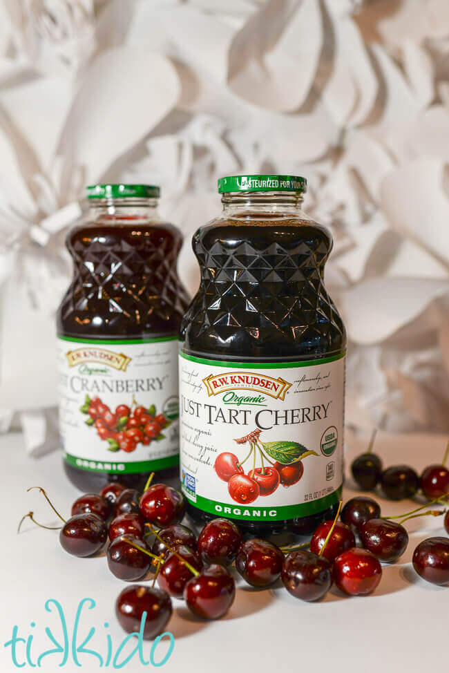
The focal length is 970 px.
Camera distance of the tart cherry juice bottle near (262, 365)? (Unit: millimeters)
543 millimeters
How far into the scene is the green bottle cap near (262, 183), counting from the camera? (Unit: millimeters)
546 millimeters
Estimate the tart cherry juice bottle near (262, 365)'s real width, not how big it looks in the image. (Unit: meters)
0.095 meters
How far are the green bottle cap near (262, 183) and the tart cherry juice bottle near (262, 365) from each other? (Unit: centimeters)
10.3 centimeters
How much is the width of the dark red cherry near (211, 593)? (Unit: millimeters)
25 millimeters
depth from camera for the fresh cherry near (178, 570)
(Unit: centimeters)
52.3 centimeters
